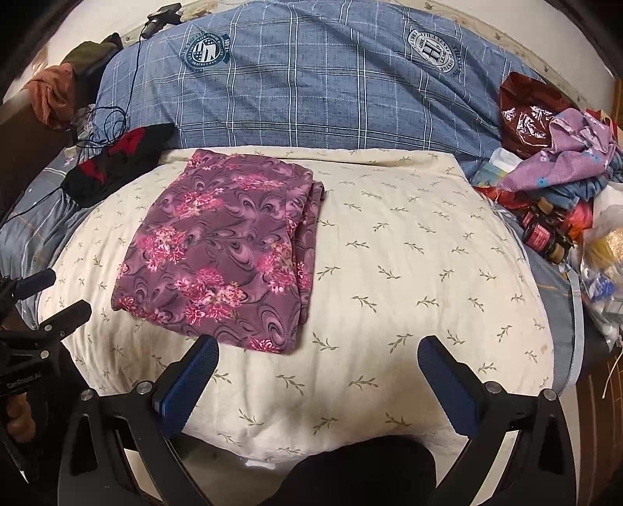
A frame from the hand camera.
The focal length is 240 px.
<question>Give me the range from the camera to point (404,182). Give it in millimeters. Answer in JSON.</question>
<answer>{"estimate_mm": 380}</answer>
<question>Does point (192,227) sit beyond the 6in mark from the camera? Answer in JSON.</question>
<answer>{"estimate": true}</answer>
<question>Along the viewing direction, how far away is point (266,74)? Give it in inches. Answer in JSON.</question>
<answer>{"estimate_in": 15.8}</answer>
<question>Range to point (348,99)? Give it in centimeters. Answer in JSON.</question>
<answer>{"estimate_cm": 42.1}</answer>
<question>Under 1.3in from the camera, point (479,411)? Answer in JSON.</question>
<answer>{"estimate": false}</answer>
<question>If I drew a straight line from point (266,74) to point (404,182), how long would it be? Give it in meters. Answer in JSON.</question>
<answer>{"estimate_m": 0.384}</answer>
